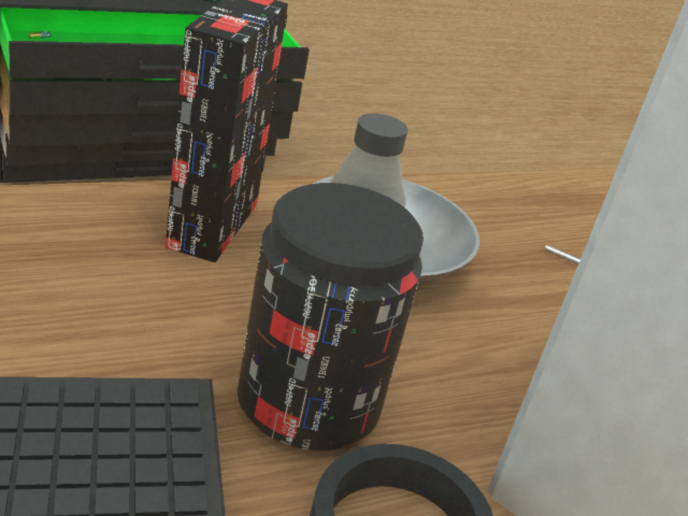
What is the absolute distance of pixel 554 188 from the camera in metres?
0.855

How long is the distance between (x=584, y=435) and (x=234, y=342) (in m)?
0.234

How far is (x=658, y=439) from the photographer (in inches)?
16.91

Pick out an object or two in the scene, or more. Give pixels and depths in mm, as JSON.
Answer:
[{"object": "jar", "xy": [328, 314], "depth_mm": 454}, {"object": "box", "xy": [223, 123], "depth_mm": 589}]

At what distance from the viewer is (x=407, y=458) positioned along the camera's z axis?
491 mm

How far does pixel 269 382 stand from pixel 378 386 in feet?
0.202

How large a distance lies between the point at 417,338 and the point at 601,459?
0.191 metres

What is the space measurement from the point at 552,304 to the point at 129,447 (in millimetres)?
356

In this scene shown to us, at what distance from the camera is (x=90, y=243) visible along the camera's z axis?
64.1cm

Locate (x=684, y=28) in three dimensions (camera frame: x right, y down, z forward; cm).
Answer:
(13.6, -9.2, 35.6)

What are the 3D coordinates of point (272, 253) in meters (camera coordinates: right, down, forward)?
(-0.037, -0.003, 0.465)

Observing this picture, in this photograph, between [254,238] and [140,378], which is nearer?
[140,378]

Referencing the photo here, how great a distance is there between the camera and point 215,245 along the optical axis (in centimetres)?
64.1

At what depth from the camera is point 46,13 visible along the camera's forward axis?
216.2 centimetres

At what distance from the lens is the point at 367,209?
487mm

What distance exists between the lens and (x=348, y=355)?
18.49 inches

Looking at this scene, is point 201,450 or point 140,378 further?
point 140,378
